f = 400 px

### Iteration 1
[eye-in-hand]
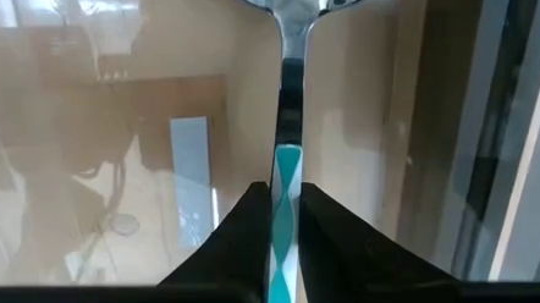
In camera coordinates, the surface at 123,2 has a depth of 88 mm.

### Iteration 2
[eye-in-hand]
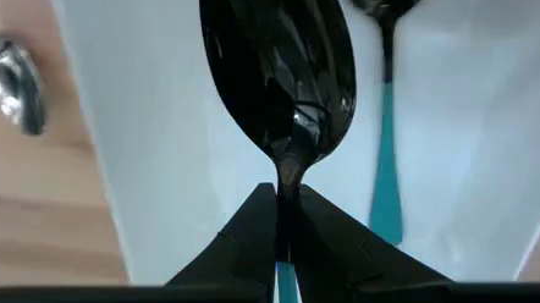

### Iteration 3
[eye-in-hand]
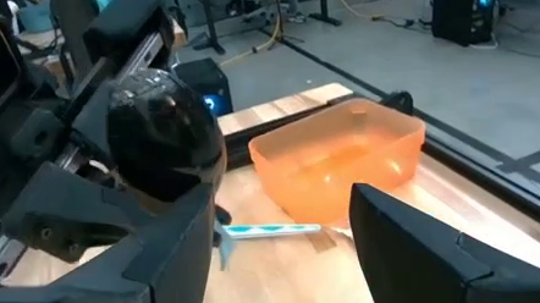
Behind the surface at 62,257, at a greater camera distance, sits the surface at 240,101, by 2714 mm.
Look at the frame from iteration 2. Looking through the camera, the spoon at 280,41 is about 88 mm away.
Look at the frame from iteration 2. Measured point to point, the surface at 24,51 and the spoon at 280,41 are 151 mm apart.
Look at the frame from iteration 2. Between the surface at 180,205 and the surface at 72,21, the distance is 115 mm.
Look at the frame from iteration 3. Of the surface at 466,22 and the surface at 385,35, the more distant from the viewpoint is the surface at 385,35.
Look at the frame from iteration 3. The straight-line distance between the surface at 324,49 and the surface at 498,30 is 1456 mm.
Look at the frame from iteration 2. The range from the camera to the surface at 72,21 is 178 mm.
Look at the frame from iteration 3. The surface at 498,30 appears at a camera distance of 3366 mm.
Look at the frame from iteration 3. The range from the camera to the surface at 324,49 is 3725 mm.
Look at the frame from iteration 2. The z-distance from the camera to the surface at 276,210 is 88 mm.
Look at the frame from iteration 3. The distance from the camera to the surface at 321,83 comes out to 2977 mm.
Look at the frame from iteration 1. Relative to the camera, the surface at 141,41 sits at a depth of 93 mm.
